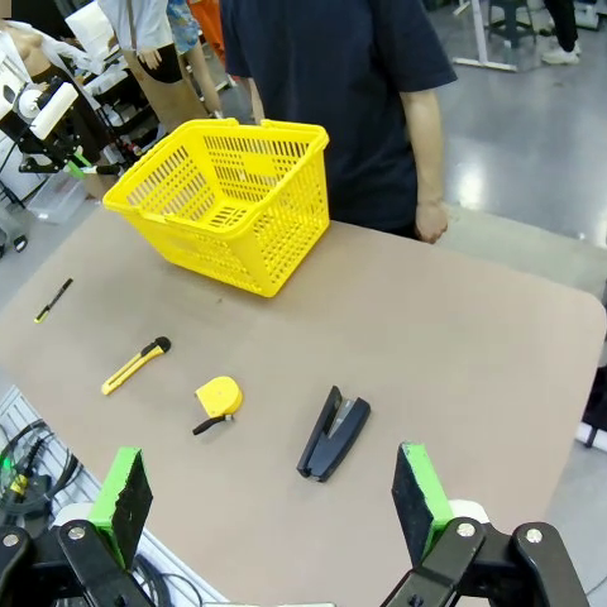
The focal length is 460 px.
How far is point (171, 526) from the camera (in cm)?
56.2
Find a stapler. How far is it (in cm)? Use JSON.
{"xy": [331, 434], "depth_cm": 54.2}
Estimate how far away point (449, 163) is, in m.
2.221
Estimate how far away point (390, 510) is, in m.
0.485
